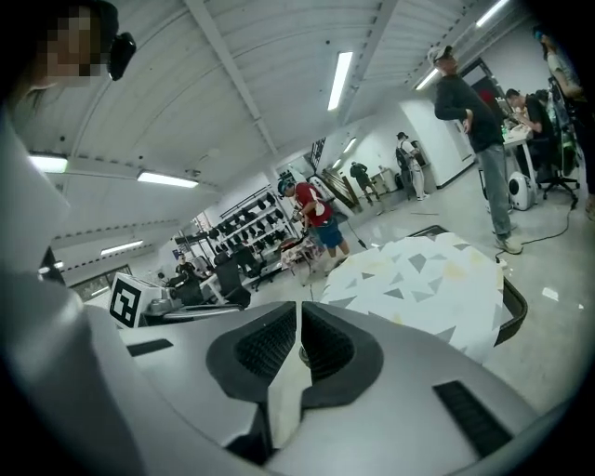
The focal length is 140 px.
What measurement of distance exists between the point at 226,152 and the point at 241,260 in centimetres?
236.1

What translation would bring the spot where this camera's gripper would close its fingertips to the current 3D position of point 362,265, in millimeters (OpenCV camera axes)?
(327, 110, 558)

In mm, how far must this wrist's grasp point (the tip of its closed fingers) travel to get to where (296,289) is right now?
2397

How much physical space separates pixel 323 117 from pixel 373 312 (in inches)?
161.09

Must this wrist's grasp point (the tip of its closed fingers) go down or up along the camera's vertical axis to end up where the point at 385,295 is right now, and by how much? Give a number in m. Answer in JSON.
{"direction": "down", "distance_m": 0.158}

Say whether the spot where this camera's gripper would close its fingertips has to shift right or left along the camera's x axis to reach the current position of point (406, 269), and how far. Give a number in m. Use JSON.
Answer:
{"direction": "right", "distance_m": 0.423}

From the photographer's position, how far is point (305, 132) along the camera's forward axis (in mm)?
3355

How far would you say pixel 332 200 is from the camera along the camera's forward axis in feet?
6.309

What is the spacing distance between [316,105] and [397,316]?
3.609 meters

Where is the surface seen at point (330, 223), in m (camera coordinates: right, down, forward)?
(0.446, -0.131, 1.920)

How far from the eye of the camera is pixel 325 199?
1909 mm

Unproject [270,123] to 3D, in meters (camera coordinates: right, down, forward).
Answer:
(-0.562, -2.194, 2.378)

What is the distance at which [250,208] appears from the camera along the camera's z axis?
337.4 centimetres

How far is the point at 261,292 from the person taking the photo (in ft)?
9.561

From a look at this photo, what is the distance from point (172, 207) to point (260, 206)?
258.7 cm

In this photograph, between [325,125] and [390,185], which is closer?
[325,125]

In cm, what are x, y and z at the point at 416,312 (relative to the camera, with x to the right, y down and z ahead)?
(31.8, 21.6, 28.6)

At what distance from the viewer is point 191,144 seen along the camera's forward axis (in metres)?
1.791

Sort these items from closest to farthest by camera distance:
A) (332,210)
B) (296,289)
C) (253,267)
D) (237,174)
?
(332,210) < (296,289) < (253,267) < (237,174)

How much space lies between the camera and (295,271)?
3090 mm

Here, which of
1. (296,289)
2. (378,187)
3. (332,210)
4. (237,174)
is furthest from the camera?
(378,187)

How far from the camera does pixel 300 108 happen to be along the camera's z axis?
2306 millimetres

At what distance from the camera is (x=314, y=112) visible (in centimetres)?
259.6

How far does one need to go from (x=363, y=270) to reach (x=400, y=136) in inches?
147.33

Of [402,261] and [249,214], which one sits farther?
[249,214]

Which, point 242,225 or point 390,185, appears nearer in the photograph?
point 242,225

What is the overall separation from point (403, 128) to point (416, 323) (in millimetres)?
4607
